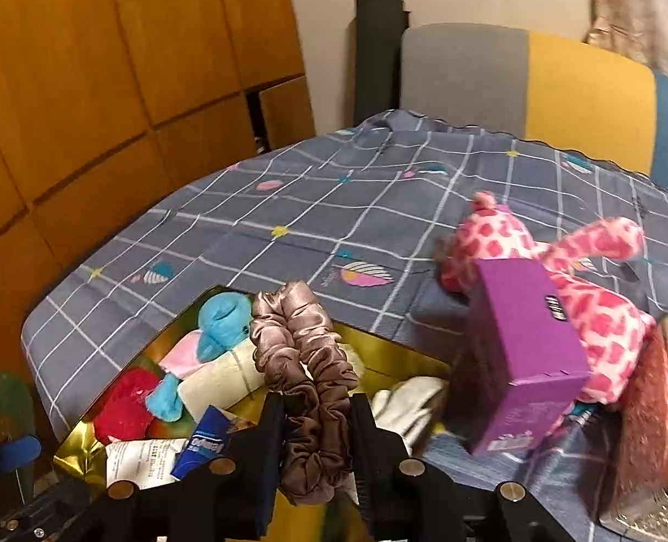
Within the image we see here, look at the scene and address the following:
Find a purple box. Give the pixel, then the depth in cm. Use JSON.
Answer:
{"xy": [522, 353], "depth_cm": 16.4}

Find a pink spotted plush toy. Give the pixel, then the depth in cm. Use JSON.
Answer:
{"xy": [585, 293], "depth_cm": 20.6}

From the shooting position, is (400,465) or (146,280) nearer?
(400,465)

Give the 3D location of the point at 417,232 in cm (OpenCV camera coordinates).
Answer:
(12.0, -5.6, 47.3)

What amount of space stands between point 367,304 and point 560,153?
24.50 inches

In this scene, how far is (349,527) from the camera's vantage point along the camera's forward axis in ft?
0.63

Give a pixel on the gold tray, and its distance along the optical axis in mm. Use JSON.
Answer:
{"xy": [385, 356], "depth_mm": 281}

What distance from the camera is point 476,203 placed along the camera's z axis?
0.34m

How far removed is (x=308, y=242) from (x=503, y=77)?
28.89 inches

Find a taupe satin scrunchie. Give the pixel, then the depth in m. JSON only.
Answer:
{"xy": [303, 364], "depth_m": 0.123}

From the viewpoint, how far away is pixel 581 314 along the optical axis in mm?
196

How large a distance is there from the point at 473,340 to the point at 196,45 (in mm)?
1065

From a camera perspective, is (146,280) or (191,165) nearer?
(146,280)

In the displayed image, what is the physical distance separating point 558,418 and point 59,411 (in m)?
0.53

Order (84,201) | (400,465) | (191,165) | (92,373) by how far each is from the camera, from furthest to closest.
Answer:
1. (191,165)
2. (84,201)
3. (92,373)
4. (400,465)

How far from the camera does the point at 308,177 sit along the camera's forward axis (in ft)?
2.25

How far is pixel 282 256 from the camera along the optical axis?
0.47 m

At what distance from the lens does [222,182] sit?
0.73 meters

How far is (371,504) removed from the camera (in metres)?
0.06

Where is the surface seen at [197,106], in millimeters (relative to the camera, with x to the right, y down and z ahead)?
(-402, -518, 884)

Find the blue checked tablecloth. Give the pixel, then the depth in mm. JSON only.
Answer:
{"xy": [317, 206], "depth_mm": 577}

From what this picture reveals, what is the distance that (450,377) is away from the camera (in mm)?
241
